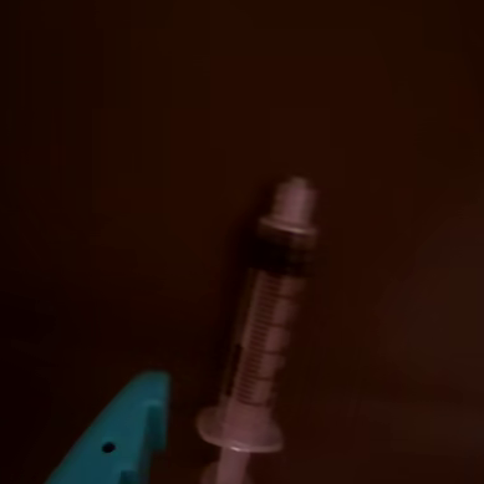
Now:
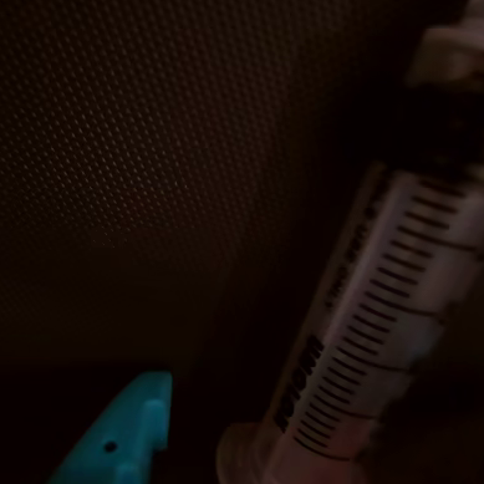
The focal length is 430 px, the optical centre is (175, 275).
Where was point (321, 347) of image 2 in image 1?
moved
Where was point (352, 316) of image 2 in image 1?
moved
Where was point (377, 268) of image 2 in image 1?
moved
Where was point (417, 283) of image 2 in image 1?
moved
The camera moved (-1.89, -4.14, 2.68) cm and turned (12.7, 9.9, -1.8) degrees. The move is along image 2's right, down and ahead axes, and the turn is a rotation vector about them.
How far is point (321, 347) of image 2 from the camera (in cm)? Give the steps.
Same point in image 1: it moved, so can't triangulate
Estimated depth ~ 9.3 cm
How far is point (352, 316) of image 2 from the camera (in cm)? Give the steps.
Same point in image 1: it moved, so can't triangulate
Estimated depth ~ 8.8 cm
